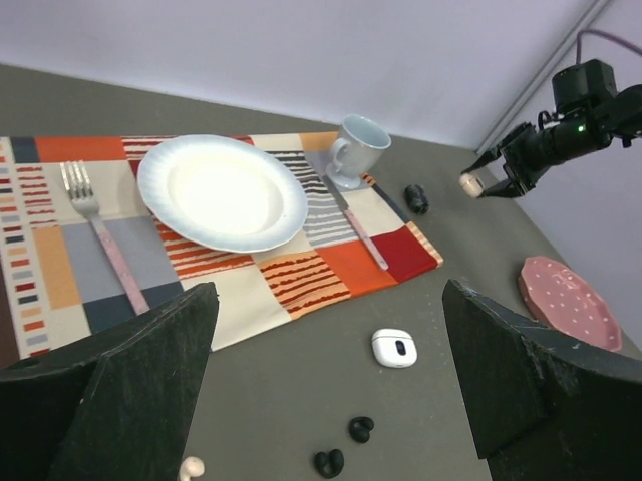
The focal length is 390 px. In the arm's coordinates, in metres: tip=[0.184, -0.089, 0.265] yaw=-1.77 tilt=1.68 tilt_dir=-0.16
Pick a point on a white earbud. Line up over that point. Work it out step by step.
White earbud: at (193, 466)
Where the gripper would land: (207, 478)
Gap right in the image ~ -0.014 m
Gap up in the image ~ 0.003 m
Image right, in the arm's axes = (cos(yaw), sin(yaw)) = (cos(-1.77), sin(-1.77)) = (-0.198, -0.980)
Image up, in the arm's axes = (-sin(yaw), cos(yaw)) = (0.980, -0.198)
Move = gap right * image right + gap up * image up = -0.014 * (-0.198, -0.980) + 0.003 * (0.980, -0.198) = (0.006, 0.013) m
Goal = tip + move = (0.184, -0.089) + (0.006, 0.013) = (0.190, -0.076) m
Length of the move = sqrt(0.006**2 + 0.013**2) = 0.014 m
Lined up before the move (within 0.02 m)? 0.014 < 0.02, so yes
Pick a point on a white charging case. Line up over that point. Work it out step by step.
White charging case: at (393, 345)
Where the gripper would land: (207, 478)
Gap right in the image ~ 0.175 m
Gap up in the image ~ 0.150 m
Image right, in the arm's axes = (cos(yaw), sin(yaw)) = (cos(-1.77), sin(-1.77)) = (-0.198, -0.980)
Image up, in the arm's axes = (-sin(yaw), cos(yaw)) = (0.980, -0.198)
Move = gap right * image right + gap up * image up = 0.175 * (-0.198, -0.980) + 0.150 * (0.980, -0.198) = (0.112, -0.201) m
Goal = tip + move = (0.184, -0.089) + (0.112, -0.201) = (0.296, -0.290) m
Length of the move = sqrt(0.112**2 + (-0.201)**2) = 0.230 m
Lined up before the move (within 0.02 m)? 0.230 >= 0.02, so no
